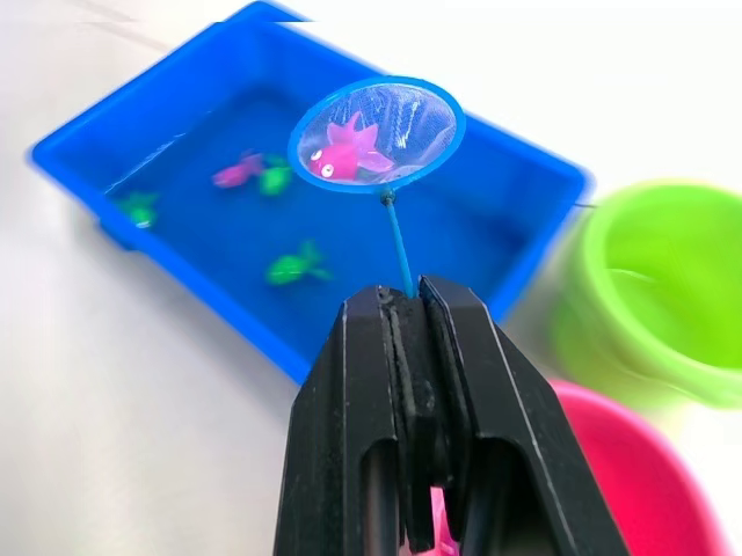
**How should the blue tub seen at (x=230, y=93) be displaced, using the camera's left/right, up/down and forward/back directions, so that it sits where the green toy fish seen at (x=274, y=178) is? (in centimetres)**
4 cm right / 8 cm down / 4 cm back

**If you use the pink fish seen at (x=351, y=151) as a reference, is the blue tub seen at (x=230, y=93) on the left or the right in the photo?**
Left

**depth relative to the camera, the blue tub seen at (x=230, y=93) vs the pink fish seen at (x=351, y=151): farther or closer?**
Farther

